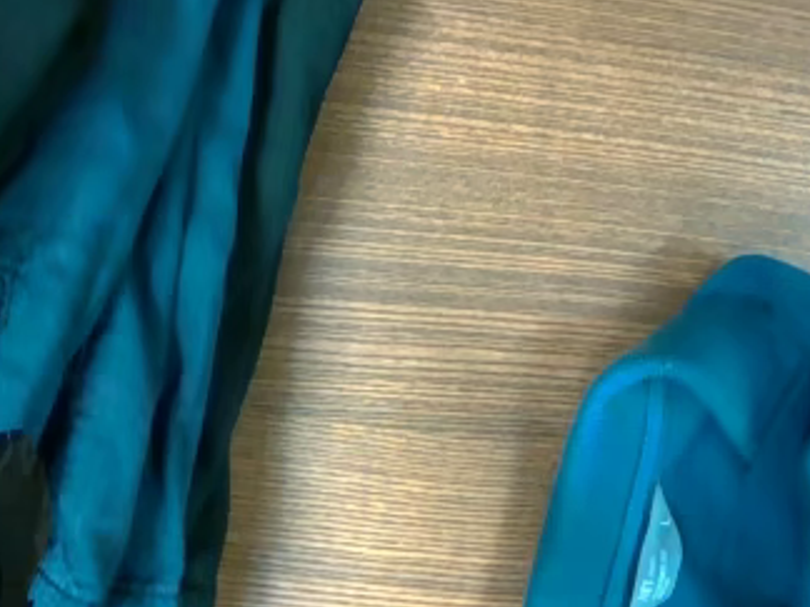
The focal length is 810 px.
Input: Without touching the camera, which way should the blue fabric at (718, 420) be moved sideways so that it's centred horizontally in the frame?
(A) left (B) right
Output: A
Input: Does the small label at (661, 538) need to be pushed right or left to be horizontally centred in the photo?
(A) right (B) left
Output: B
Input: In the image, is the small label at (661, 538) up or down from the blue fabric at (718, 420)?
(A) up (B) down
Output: B
